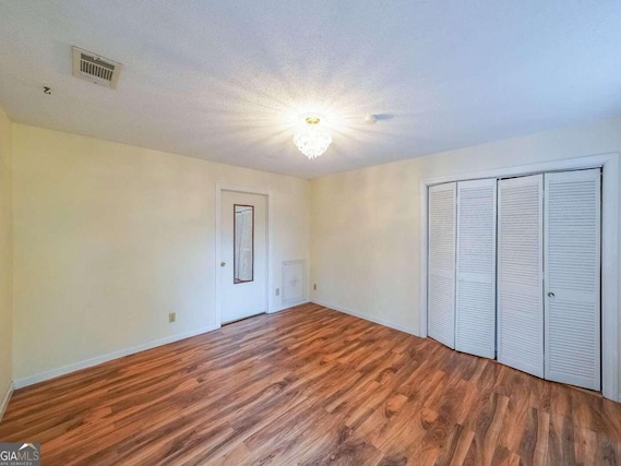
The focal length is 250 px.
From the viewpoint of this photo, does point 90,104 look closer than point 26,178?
Yes

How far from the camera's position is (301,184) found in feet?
15.7

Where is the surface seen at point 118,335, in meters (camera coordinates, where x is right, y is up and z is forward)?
(-2.16, -1.16, 2.89)

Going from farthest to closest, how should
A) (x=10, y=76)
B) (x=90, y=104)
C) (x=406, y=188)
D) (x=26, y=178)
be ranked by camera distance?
(x=406, y=188) → (x=26, y=178) → (x=90, y=104) → (x=10, y=76)

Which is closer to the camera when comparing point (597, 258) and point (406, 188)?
point (597, 258)

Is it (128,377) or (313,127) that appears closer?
(313,127)

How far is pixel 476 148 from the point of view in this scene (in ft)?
9.11

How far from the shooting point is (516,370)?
2482mm

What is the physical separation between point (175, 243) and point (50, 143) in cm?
149

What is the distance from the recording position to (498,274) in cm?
265

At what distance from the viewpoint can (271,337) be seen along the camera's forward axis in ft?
11.0

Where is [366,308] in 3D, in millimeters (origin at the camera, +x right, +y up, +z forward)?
(917, -1221, 3980)

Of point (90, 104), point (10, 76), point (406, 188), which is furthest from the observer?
point (406, 188)

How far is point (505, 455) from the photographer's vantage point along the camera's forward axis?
1547mm

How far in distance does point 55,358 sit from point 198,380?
1.44m

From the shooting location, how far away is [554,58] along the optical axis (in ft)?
4.40

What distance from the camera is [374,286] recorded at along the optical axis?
3855mm

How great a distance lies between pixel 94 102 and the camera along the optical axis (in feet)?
6.46

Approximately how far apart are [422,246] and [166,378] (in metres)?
3.25

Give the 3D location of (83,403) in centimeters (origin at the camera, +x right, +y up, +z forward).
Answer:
(-188, -142, 215)

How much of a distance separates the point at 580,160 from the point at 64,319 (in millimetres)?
5152

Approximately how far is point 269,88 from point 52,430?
9.41ft

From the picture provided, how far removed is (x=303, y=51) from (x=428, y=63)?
72 centimetres
